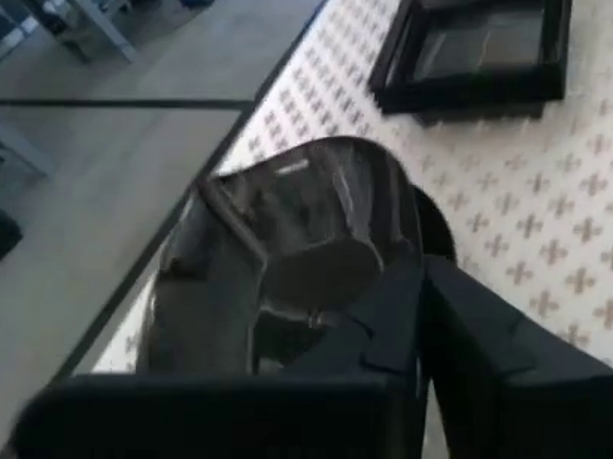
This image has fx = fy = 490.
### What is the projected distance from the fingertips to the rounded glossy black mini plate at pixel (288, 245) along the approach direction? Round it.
1 inch.

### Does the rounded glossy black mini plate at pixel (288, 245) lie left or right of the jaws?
Left.

